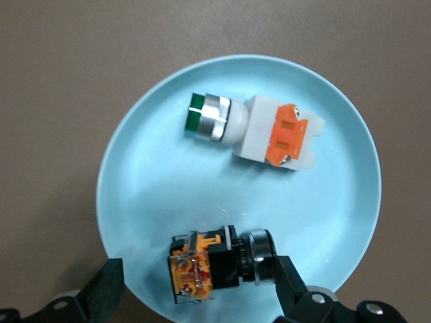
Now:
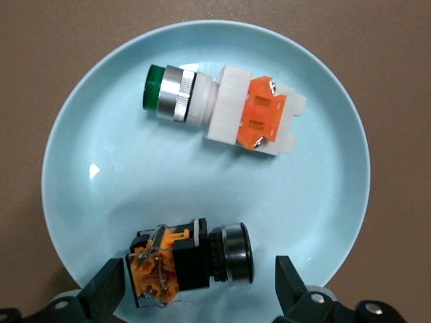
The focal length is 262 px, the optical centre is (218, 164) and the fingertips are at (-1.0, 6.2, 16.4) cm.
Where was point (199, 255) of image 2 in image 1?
[231, 258]
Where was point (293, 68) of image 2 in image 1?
[313, 93]
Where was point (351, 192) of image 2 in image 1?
[363, 203]
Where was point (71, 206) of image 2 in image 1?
[118, 213]
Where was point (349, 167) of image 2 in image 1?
[362, 181]
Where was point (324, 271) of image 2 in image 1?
[340, 273]
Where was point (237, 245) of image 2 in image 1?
[264, 249]
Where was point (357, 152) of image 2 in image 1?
[369, 167]
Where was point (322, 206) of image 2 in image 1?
[337, 214]
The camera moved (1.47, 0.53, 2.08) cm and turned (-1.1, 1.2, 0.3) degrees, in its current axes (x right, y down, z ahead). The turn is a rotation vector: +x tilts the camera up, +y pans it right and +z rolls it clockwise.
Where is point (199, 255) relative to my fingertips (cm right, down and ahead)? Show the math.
In image 1: (231, 258)
Lens distortion: small
With the camera's turn undone = (231, 258) rotated by (1.1, -1.2, -0.3) degrees = (226, 252)
Disparity in x = 226 - 199 = 27 px
Pixels from centre = 226 - 218 = 8 px
Depth = (focal length * move right - pixels from centre * move ahead) / disparity = (262 * 1.47 - 8 * 2.08) / 27 = (385.14 - 16.64) / 27 = 368.5 / 27 = 13.6 cm
Right of the camera = (x - centre x) * depth / focal length = (199 - 218) * 13.6 / 262 = -1.0 cm
Down from the camera = (y - centre y) * depth / focal length = (255 - 164) * 13.6 / 262 = 4.7 cm
From the fingertips = (right, down, depth) - fingertips = (-1.0, 4.7, 13.6) - (-1.0, 6.2, 16.4) = (0.0, -1.5, -2.8) cm
Is that point where the fingertips would close? maybe
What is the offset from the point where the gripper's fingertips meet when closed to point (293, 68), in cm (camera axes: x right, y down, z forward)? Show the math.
In image 1: (313, 93)
Lens distortion: small
With the camera's turn undone = (313, 93) rotated by (1.1, -1.2, -0.3) degrees = (307, 88)
Disparity in y = 88 - 68 = 20 px
Pixels from centre = 88 - 164 = -76 px
Depth = (focal length * move down - pixels from centre * move ahead) / disparity = (262 * 0.53 - (-76) * 2.08) / 20 = (138.86 - (-158.08)) / 20 = 296.94 / 20 = 14.8 cm
Right of the camera = (x - centre x) * depth / focal length = (293 - 218) * 14.8 / 262 = 4.2 cm
Down from the camera = (y - centre y) * depth / focal length = (68 - 164) * 14.8 / 262 = -5.4 cm
From the fingertips = (right, down, depth) - fingertips = (4.2, -5.4, 14.8) - (-1.0, 6.2, 16.4) = (5.2, -11.6, -1.6) cm
Is that point where the fingertips would close? no
